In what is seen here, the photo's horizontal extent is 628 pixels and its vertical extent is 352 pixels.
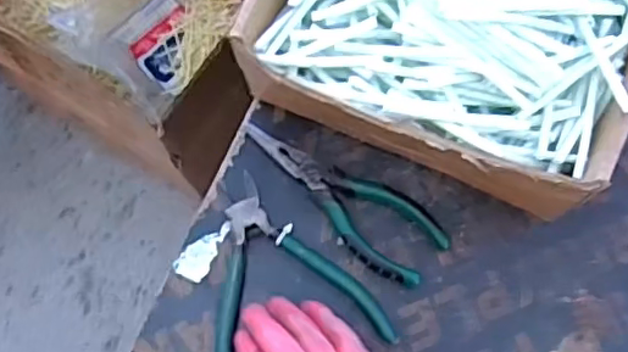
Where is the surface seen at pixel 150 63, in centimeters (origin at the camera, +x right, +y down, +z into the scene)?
(-20.7, -14.3, 90.1)

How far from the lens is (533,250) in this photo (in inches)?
18.25

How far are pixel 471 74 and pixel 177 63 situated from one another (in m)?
0.582

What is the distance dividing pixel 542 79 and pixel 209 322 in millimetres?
264

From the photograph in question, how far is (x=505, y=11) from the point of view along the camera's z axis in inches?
15.61

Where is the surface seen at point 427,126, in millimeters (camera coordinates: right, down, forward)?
(70, -30, 410)

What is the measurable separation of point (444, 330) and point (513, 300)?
52 millimetres

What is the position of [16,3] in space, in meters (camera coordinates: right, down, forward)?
(-0.396, -0.230, 0.956)

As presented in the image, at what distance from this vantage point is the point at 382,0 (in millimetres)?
420

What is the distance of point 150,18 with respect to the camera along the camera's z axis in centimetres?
91.6

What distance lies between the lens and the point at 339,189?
1.542 ft

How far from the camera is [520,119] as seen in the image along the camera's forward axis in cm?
40.9

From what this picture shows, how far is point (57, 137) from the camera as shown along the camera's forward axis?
1116 millimetres

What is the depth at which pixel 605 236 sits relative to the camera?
1.517 feet

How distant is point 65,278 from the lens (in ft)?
3.455
